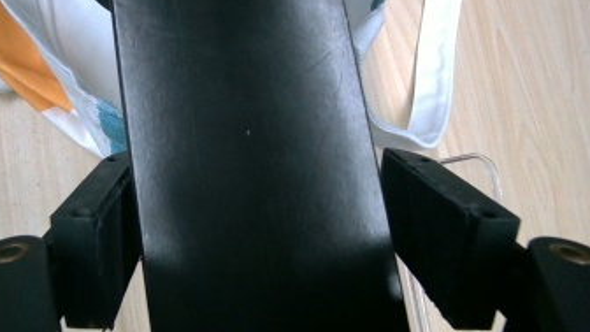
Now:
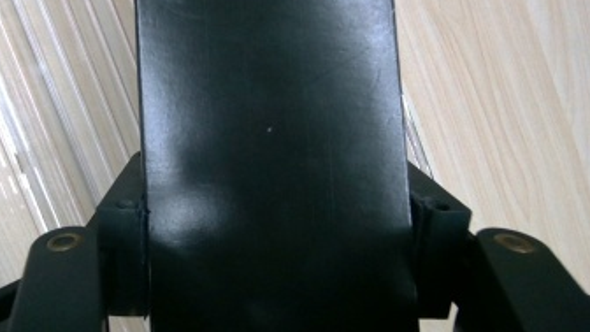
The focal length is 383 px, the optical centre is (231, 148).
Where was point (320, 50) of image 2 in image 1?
moved
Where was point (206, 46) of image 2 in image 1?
moved
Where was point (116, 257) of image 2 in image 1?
on the gripper
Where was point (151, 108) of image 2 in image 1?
moved
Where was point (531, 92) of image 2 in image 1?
out of view
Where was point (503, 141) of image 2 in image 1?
out of view
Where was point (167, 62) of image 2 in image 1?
moved
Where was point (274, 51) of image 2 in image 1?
moved
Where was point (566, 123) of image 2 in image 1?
out of view
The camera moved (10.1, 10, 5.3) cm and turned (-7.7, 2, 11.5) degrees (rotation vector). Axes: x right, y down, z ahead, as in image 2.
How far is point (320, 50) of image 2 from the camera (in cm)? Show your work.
In image 1: it moved, so can't triangulate
Depth ≈ 7.3 cm
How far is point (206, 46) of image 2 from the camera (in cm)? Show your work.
In image 1: it moved, so can't triangulate
Depth ≈ 7.3 cm
